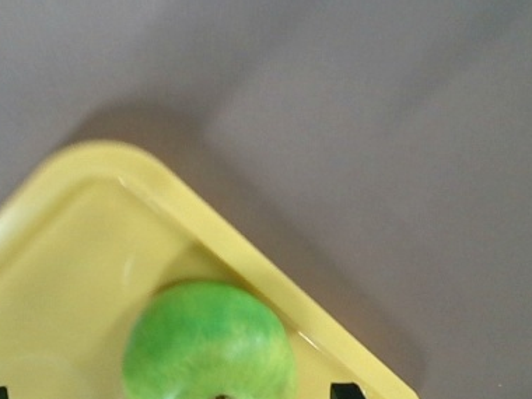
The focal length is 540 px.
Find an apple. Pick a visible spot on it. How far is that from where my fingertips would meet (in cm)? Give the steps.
Where the fingertips would meet: at (170, 395), depth ≈ 16.4 cm
Apple: at (209, 373), depth ≈ 22.6 cm
Forward = object depth - fingertip depth = 22.6 - 16.4 = 6.2 cm
Right of the fingertips ≈ 1.2 cm
Down from the fingertips ≈ 1.3 cm
Straight-line distance = sqrt(forward^2 + right^2 + down^2) = sqrt(6.2^2 + 1.2^2 + 1.3^2) = 6.4 cm
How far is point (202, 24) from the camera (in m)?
0.237
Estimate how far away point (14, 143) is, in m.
0.246
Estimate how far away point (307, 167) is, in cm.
27.0
